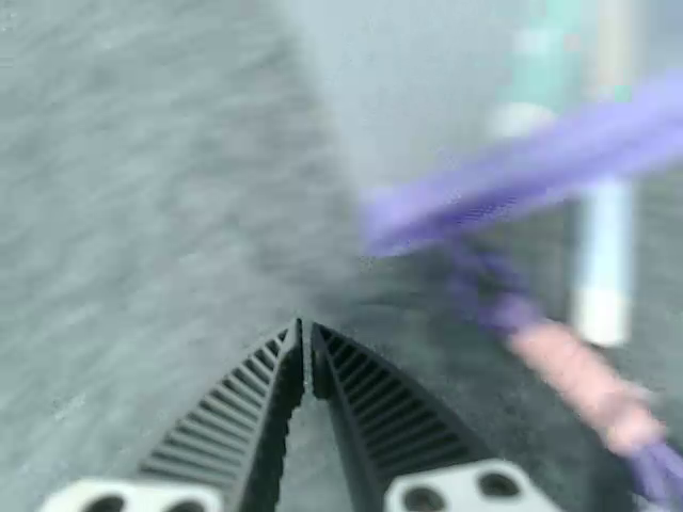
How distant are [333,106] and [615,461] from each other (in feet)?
0.469

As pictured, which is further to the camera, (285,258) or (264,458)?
(285,258)

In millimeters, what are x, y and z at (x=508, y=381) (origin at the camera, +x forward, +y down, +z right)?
(145, 37, 51)

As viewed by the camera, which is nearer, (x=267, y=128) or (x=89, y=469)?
(x=89, y=469)

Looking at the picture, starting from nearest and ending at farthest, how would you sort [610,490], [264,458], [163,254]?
[264,458], [610,490], [163,254]

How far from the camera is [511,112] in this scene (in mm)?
167

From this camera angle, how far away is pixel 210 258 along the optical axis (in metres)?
0.162

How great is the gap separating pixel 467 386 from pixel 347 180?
0.077 meters

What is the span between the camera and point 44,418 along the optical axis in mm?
153

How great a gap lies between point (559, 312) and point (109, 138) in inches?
6.53

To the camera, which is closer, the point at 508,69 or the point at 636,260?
the point at 636,260

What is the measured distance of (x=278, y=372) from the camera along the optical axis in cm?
9.9

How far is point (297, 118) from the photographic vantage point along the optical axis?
0.173 m

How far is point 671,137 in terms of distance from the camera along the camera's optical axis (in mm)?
161

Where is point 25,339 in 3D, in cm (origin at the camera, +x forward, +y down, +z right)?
(16.0, 2.7, -10.4)

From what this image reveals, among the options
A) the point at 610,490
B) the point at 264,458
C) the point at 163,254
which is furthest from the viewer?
the point at 163,254

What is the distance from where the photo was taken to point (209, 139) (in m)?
0.174

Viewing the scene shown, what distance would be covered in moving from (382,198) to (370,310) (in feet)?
0.126

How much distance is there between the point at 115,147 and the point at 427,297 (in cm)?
12.3

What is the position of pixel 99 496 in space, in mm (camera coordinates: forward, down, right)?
(69, 34, -34)

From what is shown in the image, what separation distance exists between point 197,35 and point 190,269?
92 mm

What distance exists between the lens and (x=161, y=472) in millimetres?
76

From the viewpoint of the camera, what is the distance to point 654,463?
0.137 metres
